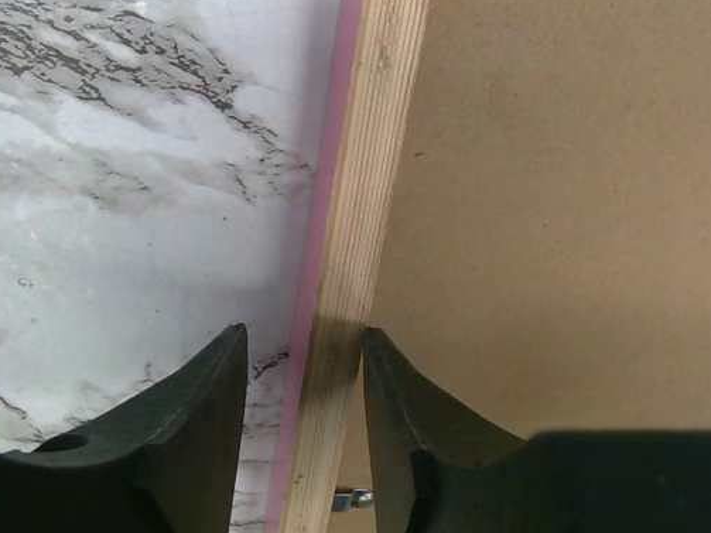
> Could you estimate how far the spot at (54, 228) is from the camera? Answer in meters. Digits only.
0.135
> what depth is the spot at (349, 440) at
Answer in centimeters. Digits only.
16.9
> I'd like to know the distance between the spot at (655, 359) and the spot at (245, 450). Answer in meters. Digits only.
0.139
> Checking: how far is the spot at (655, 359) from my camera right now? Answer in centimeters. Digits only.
19.0
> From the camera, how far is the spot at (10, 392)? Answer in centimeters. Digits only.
14.6
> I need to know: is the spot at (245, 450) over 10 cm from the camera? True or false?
true
